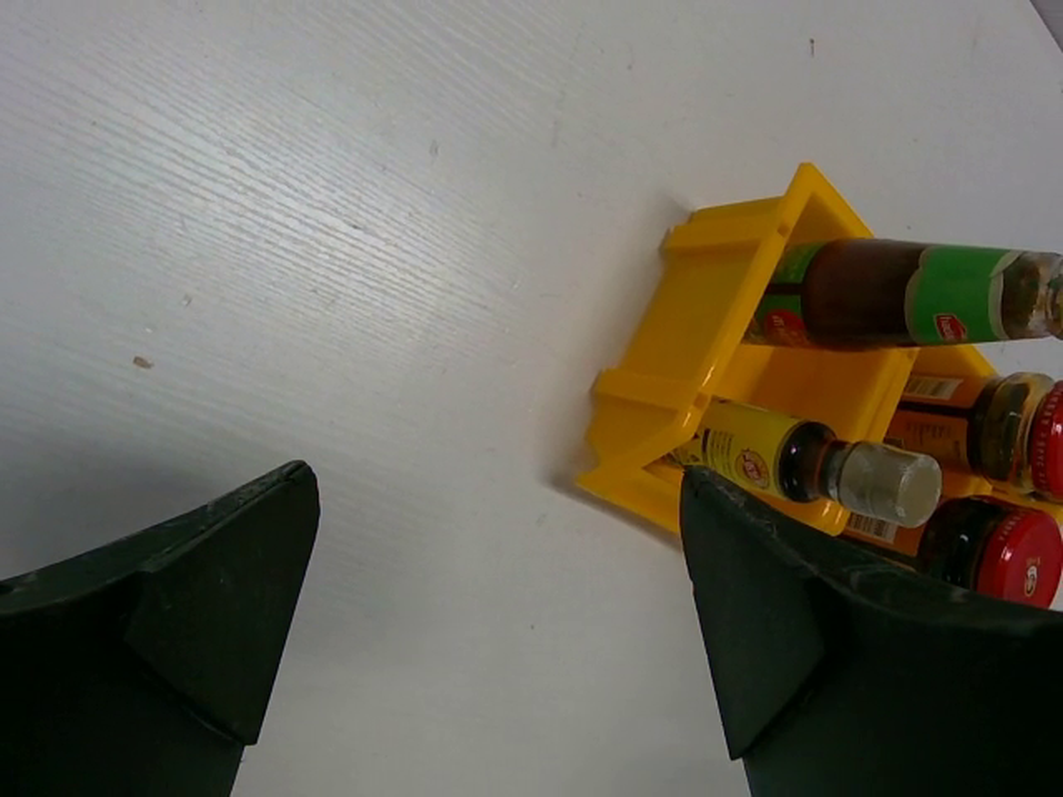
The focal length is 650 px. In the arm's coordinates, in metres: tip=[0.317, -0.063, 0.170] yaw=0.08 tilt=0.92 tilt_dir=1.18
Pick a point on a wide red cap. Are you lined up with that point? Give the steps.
Wide red cap: at (1047, 432)
Spot straight below the gripper: (327, 412)
Error right in the image ≈ 0.314 m
Error up in the image ≈ -0.015 m
Image right, in the arm's axes = (cos(yaw), sin(yaw)) = (cos(0.08), sin(0.08)) = (0.997, 0.080)
Image up, in the arm's axes = (-sin(yaw), cos(yaw)) = (-0.080, 0.997)
Move = error right × image right + error up × image up = 0.314 × (0.997, 0.080) + (-0.015) × (-0.080, 0.997) = (0.314, 0.010) m
Goal = tip + move = (0.317, -0.063) + (0.314, 0.010) = (0.631, -0.053) m
Distance to move = √(0.314² + 0.010²) = 0.314 m
Lined up (within 0.02 m)? 0.314 ≥ 0.02, so no
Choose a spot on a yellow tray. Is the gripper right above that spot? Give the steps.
Yellow tray: at (688, 356)
Spot straight below the gripper: (327, 412)
Error right in the image ≈ 0.148 m
Error up in the image ≈ 0.023 m
Image right, in the arm's axes = (cos(yaw), sin(yaw)) = (cos(0.08), sin(0.08)) = (0.997, 0.080)
Image up, in the arm's axes = (-sin(yaw), cos(yaw)) = (-0.080, 0.997)
Move = error right × image right + error up × image up = 0.148 × (0.997, 0.080) + 0.023 × (-0.080, 0.997) = (0.146, 0.035) m
Goal = tip + move = (0.317, -0.063) + (0.146, 0.035) = (0.463, -0.028) m
Distance to move = √(0.146² + 0.035²) = 0.150 m
Lined up (within 0.02 m)? 0.150 ≥ 0.02, so no
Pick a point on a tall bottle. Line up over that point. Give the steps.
Tall bottle: at (861, 291)
Spot straight below the gripper: (327, 412)
Error right in the image ≈ 0.193 m
Error up in the image ≈ 0.051 m
Image right, in the arm's axes = (cos(yaw), sin(yaw)) = (cos(0.08), sin(0.08)) = (0.997, 0.080)
Image up, in the arm's axes = (-sin(yaw), cos(yaw)) = (-0.080, 0.997)
Move = error right × image right + error up × image up = 0.193 × (0.997, 0.080) + 0.051 × (-0.080, 0.997) = (0.188, 0.066) m
Goal = tip + move = (0.317, -0.063) + (0.188, 0.066) = (0.505, 0.003) m
Distance to move = √(0.188² + 0.066²) = 0.199 m
Lined up before moving (within 0.02 m)? 0.199 ≥ 0.02, so no
